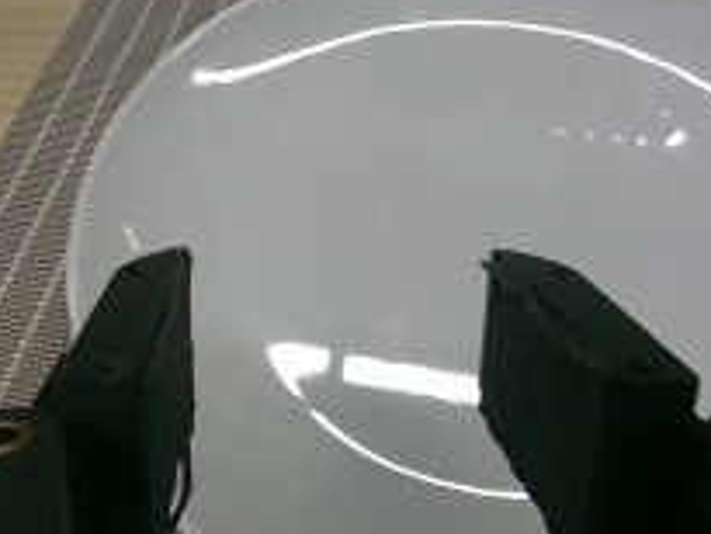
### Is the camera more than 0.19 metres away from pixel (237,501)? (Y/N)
N

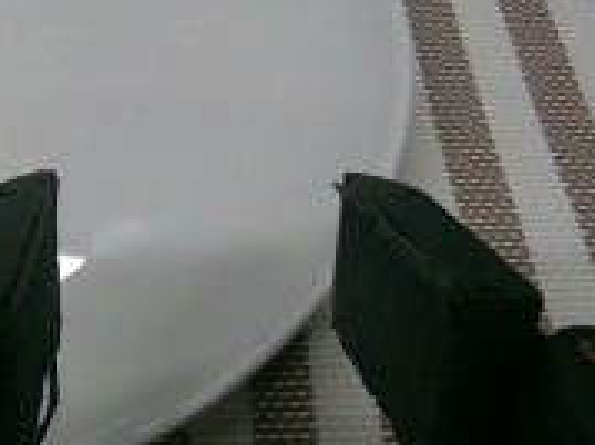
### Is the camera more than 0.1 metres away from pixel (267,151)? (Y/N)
Y

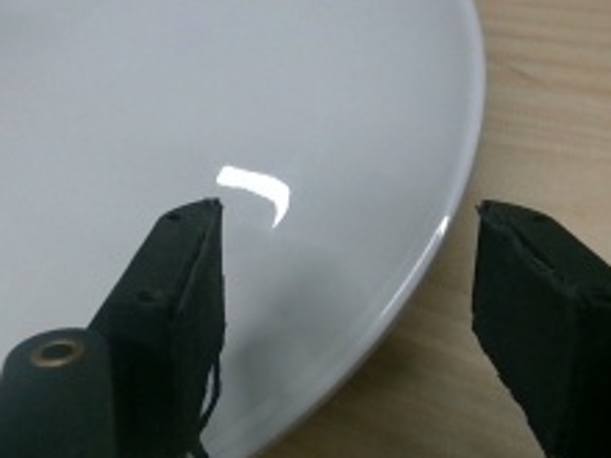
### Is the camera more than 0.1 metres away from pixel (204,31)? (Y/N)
Y

